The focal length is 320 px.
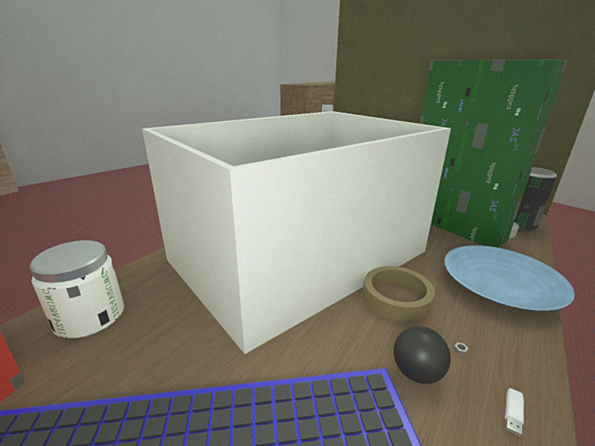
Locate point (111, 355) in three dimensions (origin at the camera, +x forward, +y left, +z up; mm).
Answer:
(370, 213, -152)

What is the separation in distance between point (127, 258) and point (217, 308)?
1694mm

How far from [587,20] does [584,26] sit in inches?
0.42

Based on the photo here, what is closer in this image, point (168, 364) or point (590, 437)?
point (168, 364)

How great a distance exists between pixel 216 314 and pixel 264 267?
12.4 cm

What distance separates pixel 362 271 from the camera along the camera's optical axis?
478 millimetres

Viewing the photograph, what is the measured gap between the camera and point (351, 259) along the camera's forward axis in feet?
1.469

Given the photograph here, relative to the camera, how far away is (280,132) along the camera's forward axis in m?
0.604

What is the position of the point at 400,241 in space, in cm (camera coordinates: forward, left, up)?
(51.9, -16.6, -2.9)

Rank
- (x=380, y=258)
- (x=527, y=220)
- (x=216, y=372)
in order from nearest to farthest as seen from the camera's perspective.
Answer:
(x=216, y=372) → (x=380, y=258) → (x=527, y=220)

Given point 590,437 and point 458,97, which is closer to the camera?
point 458,97

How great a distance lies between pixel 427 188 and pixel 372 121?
0.171 meters

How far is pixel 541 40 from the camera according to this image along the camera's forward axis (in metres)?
0.715

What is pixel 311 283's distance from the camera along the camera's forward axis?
1.340 feet

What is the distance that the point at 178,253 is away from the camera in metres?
0.487

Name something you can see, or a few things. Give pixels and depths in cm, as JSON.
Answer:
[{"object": "jar", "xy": [77, 288], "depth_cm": 36.4}, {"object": "box", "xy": [488, 139], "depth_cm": 56.1}, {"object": "plate", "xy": [509, 278], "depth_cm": 51.1}, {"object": "nut", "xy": [460, 351], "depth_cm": 37.5}]

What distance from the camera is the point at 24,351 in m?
0.373

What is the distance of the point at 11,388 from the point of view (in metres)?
0.325
